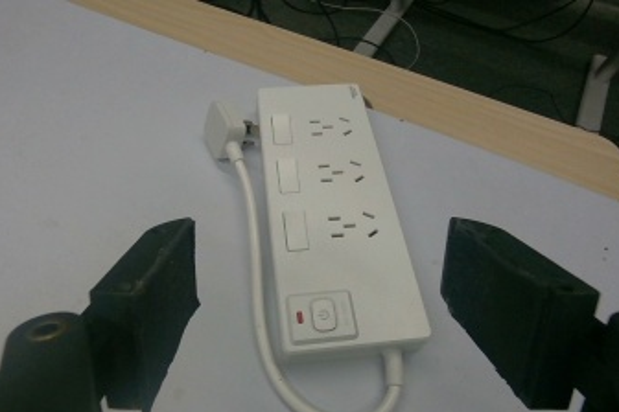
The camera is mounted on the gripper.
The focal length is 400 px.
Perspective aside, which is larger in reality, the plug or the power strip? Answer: the power strip
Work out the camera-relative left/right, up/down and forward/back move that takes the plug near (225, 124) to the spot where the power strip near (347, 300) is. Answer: right by 3.1 in, down by 4.6 in, back by 2.3 in
